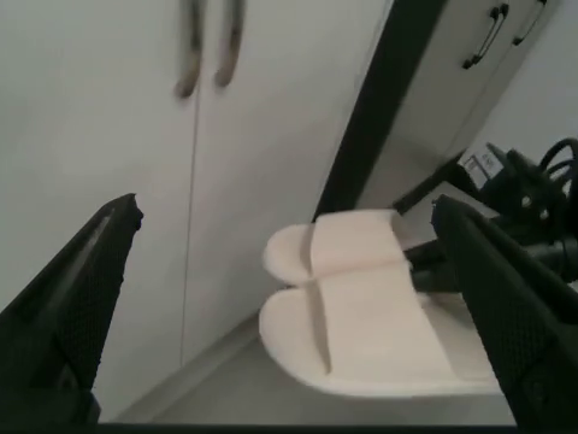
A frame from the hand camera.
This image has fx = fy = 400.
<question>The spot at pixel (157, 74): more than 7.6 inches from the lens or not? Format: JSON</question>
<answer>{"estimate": true}</answer>
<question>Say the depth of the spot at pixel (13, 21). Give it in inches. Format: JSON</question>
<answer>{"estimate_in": 8.4}</answer>
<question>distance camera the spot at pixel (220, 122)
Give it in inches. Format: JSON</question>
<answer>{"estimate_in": 15.9}</answer>
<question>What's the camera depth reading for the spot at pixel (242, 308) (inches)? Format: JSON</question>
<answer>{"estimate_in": 26.4}</answer>
